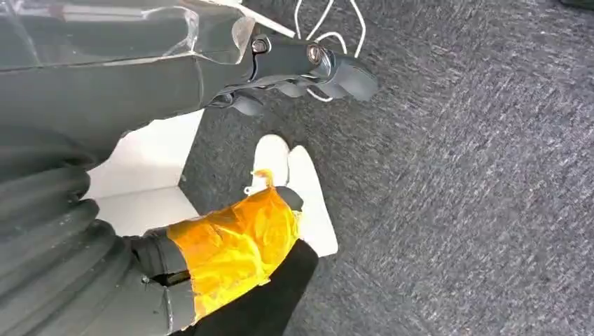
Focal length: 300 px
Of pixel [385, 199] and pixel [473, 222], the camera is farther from pixel [385, 199].
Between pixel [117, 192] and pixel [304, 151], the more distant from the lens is pixel [117, 192].
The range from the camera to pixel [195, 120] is 1037 mm.
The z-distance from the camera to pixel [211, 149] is 1023 mm.
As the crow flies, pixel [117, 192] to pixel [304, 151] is 687 mm.
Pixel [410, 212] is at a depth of 628 mm.
